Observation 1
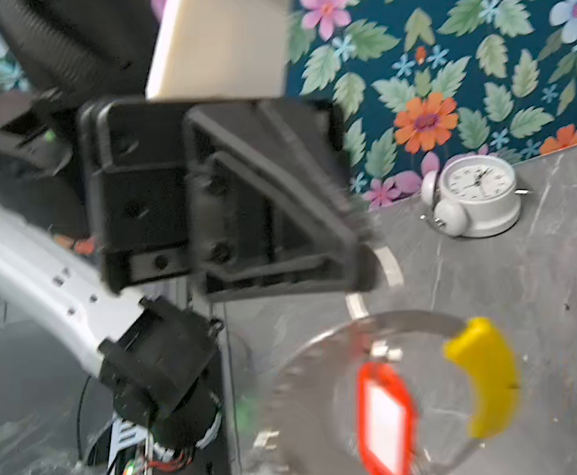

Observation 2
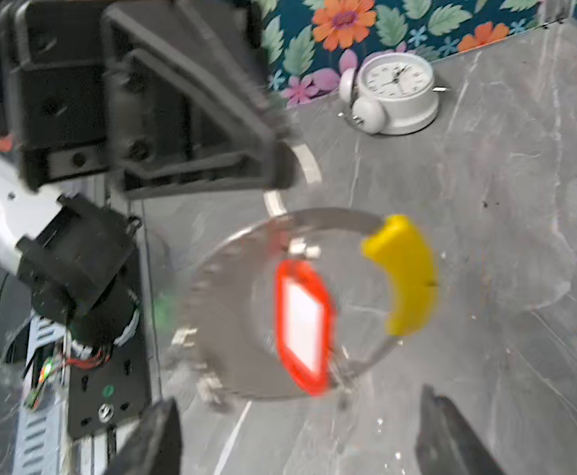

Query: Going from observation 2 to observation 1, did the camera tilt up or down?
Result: up
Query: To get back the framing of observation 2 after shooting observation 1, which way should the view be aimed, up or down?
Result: down
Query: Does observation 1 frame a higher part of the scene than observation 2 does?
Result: yes
